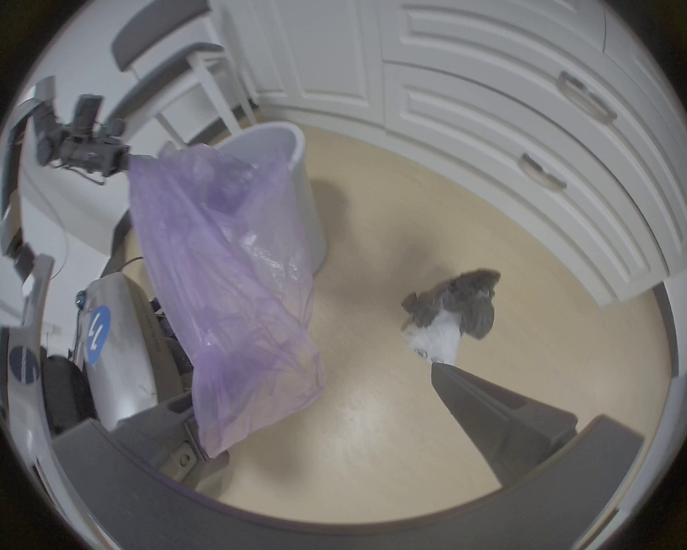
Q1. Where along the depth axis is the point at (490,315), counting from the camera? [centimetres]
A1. 17.8

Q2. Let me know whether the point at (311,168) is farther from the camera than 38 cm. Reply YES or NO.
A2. YES

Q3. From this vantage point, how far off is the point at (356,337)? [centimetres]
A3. 33.2

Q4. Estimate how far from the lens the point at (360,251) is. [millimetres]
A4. 399

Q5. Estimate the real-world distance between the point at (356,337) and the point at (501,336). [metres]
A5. 0.294

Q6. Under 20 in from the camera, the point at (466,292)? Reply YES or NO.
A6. YES

